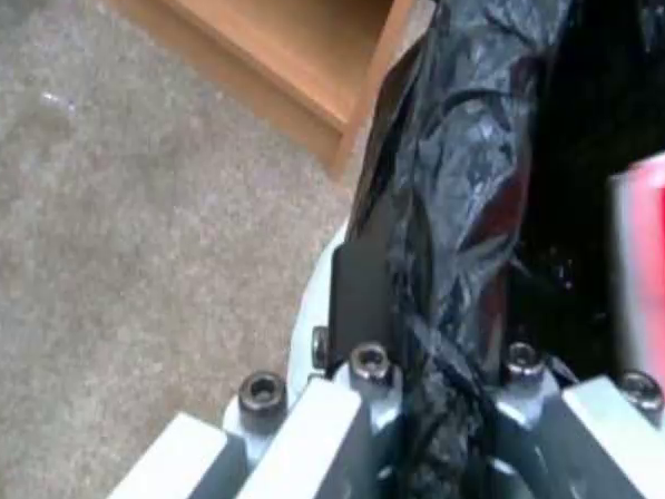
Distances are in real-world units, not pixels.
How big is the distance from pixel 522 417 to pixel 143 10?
653 mm

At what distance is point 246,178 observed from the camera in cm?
61.8

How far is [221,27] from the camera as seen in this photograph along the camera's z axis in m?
0.611

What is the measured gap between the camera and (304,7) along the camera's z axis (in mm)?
670

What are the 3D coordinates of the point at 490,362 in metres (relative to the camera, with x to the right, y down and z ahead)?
(0.028, 0.015, 0.095)

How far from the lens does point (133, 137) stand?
59.4cm

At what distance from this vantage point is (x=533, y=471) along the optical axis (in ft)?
0.298

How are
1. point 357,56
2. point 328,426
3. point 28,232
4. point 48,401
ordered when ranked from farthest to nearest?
point 357,56 > point 28,232 > point 48,401 > point 328,426

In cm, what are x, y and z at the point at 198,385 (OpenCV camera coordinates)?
(-12.1, 9.3, 50.6)

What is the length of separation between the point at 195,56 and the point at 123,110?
3.95 inches

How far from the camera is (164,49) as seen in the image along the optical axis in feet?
2.163

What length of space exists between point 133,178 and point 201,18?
0.155 meters

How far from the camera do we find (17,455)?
1.434 feet

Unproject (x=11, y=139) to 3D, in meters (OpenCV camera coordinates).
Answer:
(-0.316, -0.082, 0.549)

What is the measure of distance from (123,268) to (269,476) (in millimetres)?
493

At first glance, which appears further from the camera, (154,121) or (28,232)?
(154,121)

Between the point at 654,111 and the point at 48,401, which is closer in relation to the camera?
the point at 654,111

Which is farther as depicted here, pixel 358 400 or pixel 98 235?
pixel 98 235

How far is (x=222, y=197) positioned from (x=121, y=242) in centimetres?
11.0

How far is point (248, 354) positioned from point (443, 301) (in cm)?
45.4

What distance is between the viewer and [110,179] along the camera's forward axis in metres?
0.565

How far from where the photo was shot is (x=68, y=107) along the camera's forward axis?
23.05 inches

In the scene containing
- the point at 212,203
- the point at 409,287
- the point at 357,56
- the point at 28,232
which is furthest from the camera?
the point at 357,56
